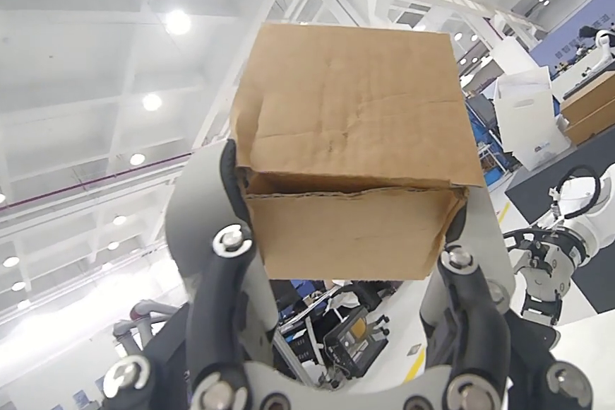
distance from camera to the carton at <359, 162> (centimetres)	10
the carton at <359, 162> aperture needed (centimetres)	7
